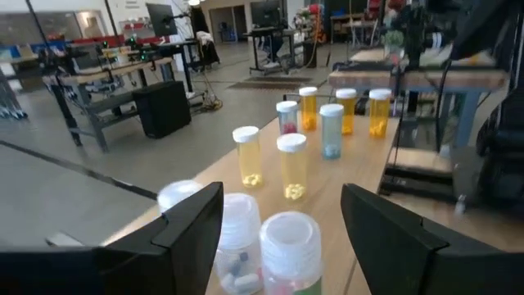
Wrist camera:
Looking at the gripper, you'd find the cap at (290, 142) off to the right in this shot.
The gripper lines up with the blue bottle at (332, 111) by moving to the right.
